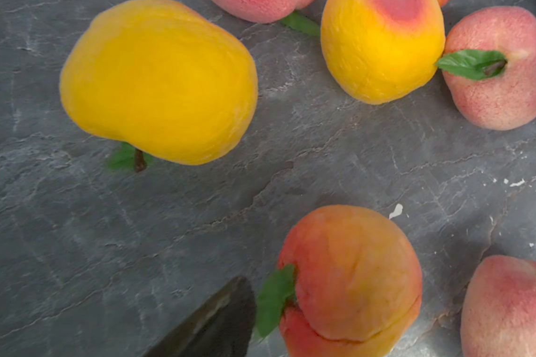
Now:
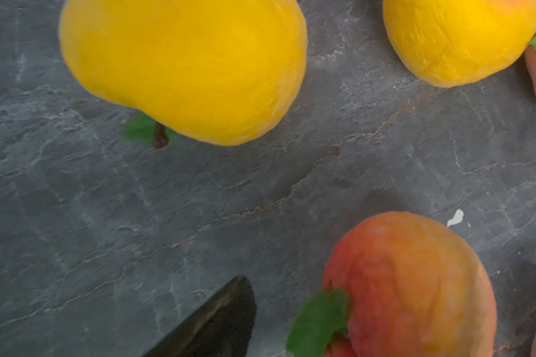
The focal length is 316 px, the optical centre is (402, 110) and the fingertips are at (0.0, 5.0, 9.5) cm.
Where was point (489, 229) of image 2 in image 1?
[425, 217]
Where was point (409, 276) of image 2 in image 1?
[338, 244]
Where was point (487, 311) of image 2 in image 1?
[407, 269]
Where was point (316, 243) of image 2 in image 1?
[277, 243]
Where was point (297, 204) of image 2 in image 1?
[259, 211]
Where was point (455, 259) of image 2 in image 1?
[376, 230]
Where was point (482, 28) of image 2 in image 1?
[391, 56]
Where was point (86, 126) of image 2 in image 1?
[75, 163]
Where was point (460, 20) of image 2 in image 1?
[372, 52]
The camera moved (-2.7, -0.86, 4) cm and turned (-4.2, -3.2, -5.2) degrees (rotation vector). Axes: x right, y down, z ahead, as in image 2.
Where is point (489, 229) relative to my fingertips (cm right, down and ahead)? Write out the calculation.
Same point in image 1: (425, 217)
Lens distortion: small
Without the rotation = (425, 217) rotated by (4.2, 3.2, 5.2) degrees = (434, 195)
Disparity in x = 434 - 489 = -55 px
Pixels from centre = 434 - 402 = 32 px
Depth = (focal length * move right - pixels from centre * move ahead) / disparity = (316 * (-2.7) - 32 * 4) / (-55) = (-853.2 - 128) / (-55) = -981.2 / (-55) = 17.8 cm
Right of the camera ≈ 4.9 cm
Down from the camera ≈ 6.3 cm
From the fingertips = (right, down, depth) - fingertips = (4.9, 6.3, 17.8) - (0.0, 5.0, 9.5) = (4.9, 1.3, 8.3) cm
Between the fingers? no
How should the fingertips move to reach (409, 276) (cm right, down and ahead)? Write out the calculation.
Same point in image 1: (338, 244)
Lens distortion: small
Without the rotation = (338, 244) rotated by (4.2, 3.2, 5.2) degrees = (347, 211)
Disparity in y = 211 - 276 = -65 px
Pixels from centre = 211 - 110 = 101 px
Depth = (focal length * move down - pixels from centre * move ahead) / disparity = (316 * (-0.86) - 101 * 4) / (-65) = (-271.76 - 404) / (-65) = -675.76 / (-65) = 10.4 cm
Right of the camera ≈ 0.2 cm
Down from the camera ≈ 5.1 cm
From the fingertips = (right, down, depth) - fingertips = (0.2, 5.1, 10.4) - (0.0, 5.0, 9.5) = (0.2, 0.1, 0.9) cm
Between the fingers? maybe
